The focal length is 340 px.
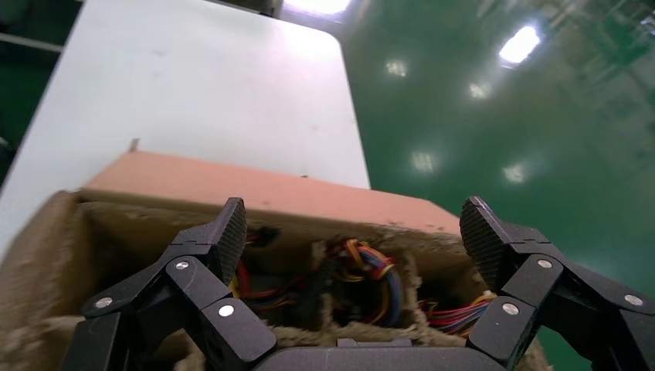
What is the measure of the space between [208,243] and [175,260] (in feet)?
0.04

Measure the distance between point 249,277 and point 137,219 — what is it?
0.13 meters

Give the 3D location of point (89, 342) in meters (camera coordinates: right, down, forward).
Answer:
(-0.053, 0.034, 0.073)

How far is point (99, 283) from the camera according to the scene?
0.28 m

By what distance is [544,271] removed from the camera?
3.74 inches

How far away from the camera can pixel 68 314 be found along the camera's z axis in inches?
9.18

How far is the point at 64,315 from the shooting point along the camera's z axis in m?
0.23

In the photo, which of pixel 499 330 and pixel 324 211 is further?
pixel 324 211

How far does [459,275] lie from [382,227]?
13.2cm

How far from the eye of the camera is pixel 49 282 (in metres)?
0.21

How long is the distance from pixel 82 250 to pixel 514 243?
0.929 feet

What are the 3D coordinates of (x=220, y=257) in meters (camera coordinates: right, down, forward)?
(-0.037, 0.023, 0.113)

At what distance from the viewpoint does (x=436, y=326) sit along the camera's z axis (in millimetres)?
321

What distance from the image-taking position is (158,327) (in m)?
0.09

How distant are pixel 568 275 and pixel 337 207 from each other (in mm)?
246

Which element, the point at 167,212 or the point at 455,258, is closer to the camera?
the point at 167,212

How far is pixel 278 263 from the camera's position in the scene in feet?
1.11

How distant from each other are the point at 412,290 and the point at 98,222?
0.892 ft

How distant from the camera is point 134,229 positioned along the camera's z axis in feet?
0.89

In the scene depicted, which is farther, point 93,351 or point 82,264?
point 82,264

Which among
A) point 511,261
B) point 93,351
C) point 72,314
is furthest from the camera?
point 72,314

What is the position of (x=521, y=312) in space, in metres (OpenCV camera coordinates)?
(0.046, 0.030, 0.080)

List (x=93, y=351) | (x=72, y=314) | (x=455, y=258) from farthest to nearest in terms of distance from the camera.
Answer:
1. (x=455, y=258)
2. (x=72, y=314)
3. (x=93, y=351)
